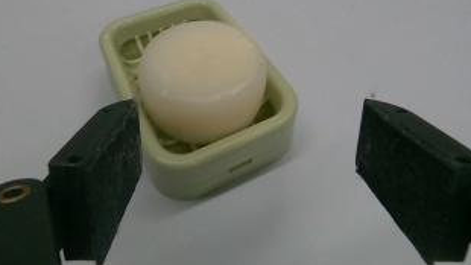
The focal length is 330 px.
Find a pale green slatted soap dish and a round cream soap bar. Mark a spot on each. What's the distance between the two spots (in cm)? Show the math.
Pale green slatted soap dish: pixel (211, 165), depth ≈ 15.8 cm
Round cream soap bar: pixel (204, 81), depth ≈ 15.7 cm
Gap in the image plane ≈ 4.0 cm
Depth gap = 15.8 - 15.7 = 0.1 cm
Distance = √(gap in the image plane² + depth gap²) = √(4.0² + 0.1²) = 4.0 cm
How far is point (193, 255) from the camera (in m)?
0.155
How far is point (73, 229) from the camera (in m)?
0.071
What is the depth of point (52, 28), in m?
0.263
